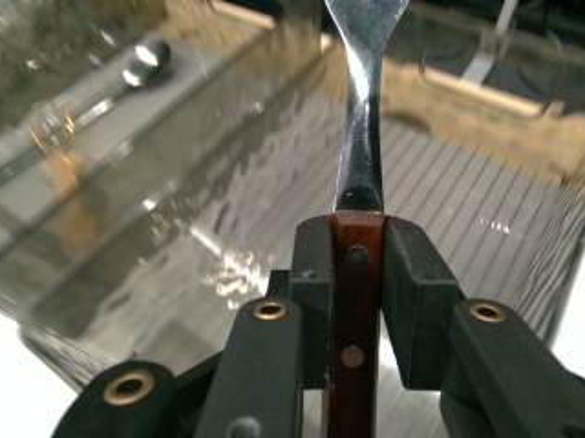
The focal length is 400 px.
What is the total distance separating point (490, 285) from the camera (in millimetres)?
211

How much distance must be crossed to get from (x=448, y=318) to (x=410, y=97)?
0.789 feet

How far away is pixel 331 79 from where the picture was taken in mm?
302

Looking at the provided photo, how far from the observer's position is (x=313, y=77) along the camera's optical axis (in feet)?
0.986

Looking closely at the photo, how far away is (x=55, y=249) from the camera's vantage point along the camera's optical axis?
18.0cm

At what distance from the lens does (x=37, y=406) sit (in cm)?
20.1

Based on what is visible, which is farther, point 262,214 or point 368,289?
point 262,214

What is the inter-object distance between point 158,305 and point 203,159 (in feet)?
0.286

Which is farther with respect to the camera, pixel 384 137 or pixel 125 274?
pixel 384 137

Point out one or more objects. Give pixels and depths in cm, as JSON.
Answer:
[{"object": "wooden-handled utensil", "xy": [359, 165], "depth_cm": 9.0}]

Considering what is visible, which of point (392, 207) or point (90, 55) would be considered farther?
point (90, 55)

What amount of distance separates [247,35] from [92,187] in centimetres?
21.1

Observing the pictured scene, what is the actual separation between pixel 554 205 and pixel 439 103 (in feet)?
0.324

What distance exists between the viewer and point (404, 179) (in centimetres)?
25.7

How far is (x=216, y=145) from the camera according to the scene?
0.241m

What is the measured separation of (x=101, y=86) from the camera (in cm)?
33.1

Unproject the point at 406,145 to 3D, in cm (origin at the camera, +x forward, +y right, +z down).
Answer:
(27.3, 8.0, -5.2)

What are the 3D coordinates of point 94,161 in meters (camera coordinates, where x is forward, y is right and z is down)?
(0.290, -0.140, -0.041)
